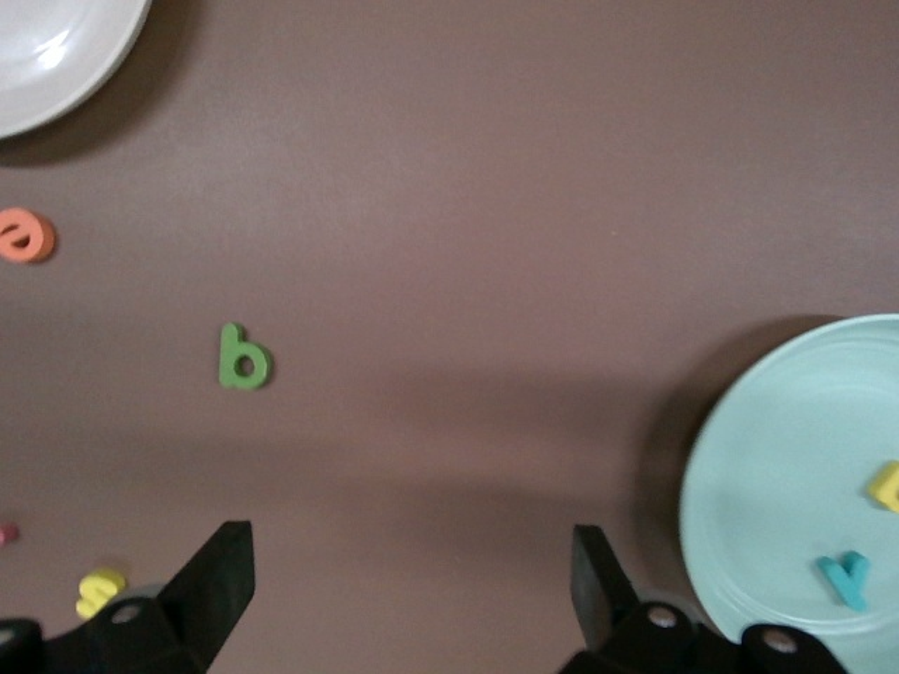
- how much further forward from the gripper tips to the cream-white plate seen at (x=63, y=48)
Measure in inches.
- 4.5 in
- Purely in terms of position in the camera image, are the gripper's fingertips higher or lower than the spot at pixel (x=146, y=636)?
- Higher
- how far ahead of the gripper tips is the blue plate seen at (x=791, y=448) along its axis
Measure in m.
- 0.121 m
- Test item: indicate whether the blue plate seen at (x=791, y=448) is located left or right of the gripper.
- Right
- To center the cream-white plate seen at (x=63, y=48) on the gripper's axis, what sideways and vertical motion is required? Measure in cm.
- Left 17.2 cm and up 18.5 cm
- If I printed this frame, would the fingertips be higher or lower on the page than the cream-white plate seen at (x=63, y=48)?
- Lower
